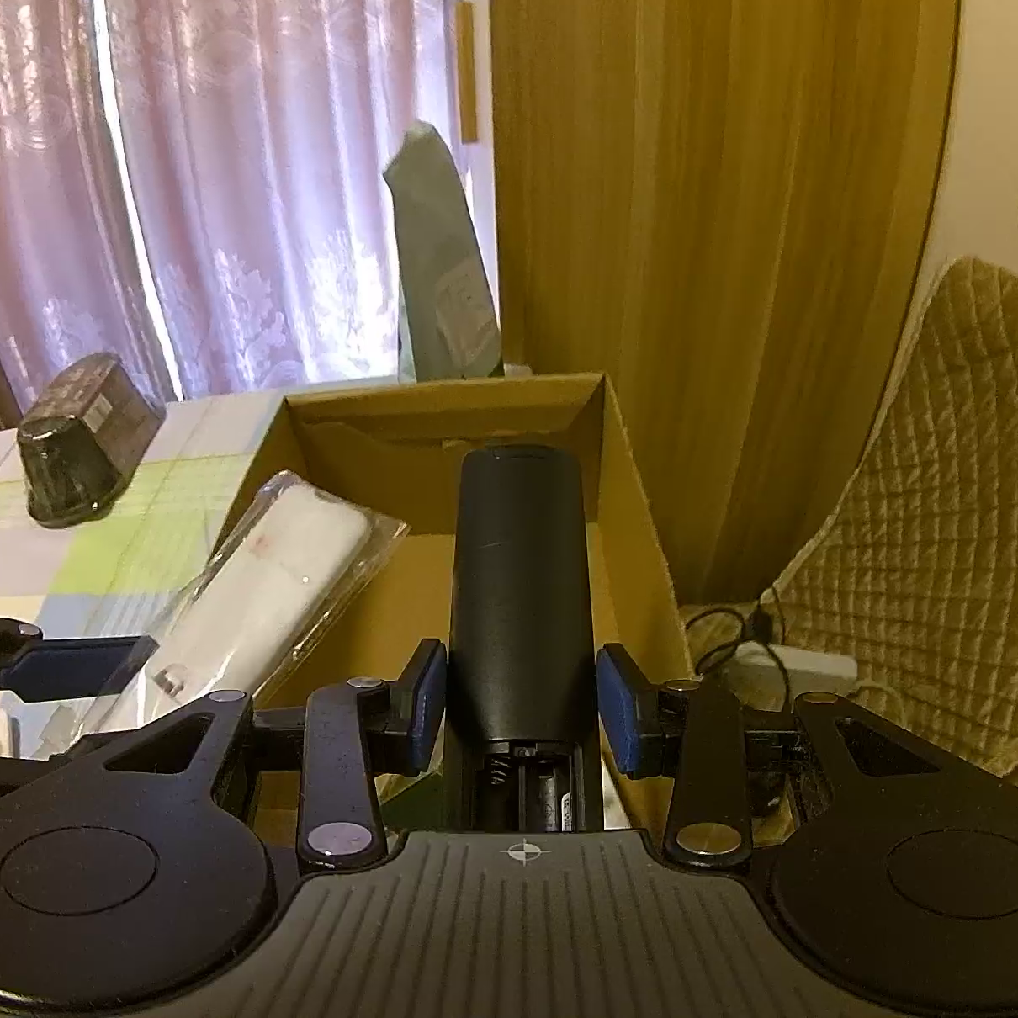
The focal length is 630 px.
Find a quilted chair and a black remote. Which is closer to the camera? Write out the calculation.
Quilted chair: pixel (1012, 513), depth ≈ 44.2 cm
Black remote: pixel (520, 588), depth ≈ 14.9 cm
Compare the depths: 14.9 < 44.2
Closer to the camera: black remote
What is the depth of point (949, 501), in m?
0.531
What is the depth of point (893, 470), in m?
0.618
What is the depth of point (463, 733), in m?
0.129
